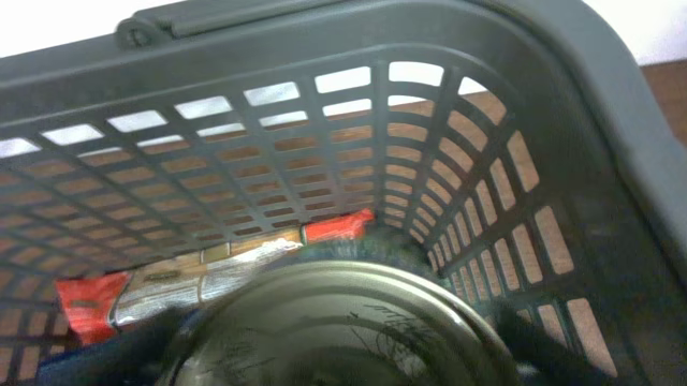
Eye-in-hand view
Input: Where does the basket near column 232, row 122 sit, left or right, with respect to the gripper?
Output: Left.
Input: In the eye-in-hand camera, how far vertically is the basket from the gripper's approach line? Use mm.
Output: 27 mm up.
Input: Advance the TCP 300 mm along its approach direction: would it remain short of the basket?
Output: Nope.
